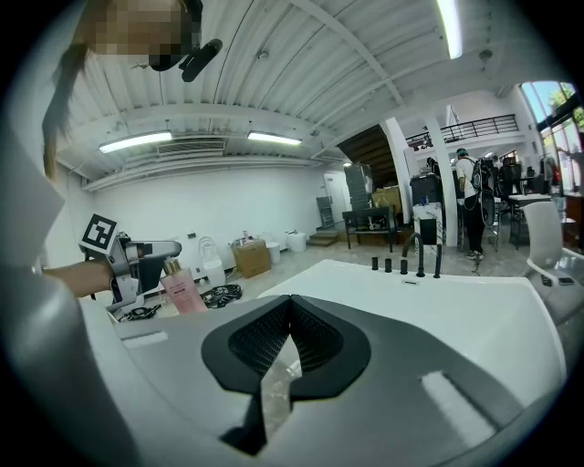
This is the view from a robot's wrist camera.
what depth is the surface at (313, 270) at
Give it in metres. Looks like 1.09 meters.
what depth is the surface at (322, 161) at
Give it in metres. Looks like 4.22 meters.
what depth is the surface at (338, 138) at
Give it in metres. Looks like 2.87 meters.
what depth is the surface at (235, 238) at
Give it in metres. Looks like 3.14 meters.
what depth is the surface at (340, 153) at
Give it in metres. Looks like 4.03 meters.
